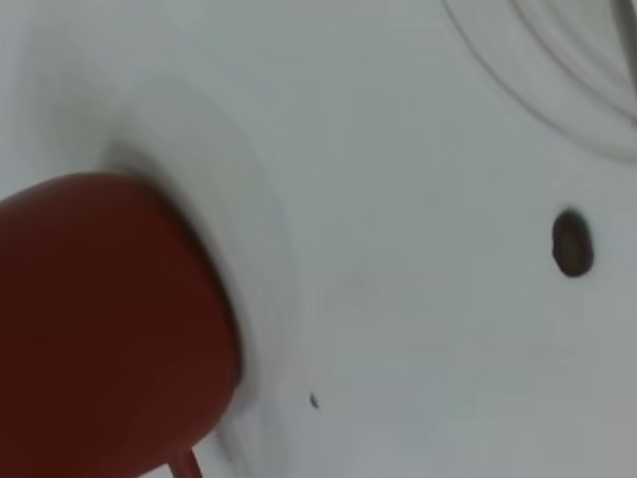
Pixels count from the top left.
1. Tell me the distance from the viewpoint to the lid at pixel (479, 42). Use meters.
0.212 meters.
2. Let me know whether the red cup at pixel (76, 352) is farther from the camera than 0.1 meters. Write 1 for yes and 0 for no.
1
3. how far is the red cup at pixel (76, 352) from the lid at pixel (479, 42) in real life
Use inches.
6.1 inches.
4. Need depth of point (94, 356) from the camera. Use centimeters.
32.1 centimeters.
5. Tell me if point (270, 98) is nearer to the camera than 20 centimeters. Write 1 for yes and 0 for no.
0
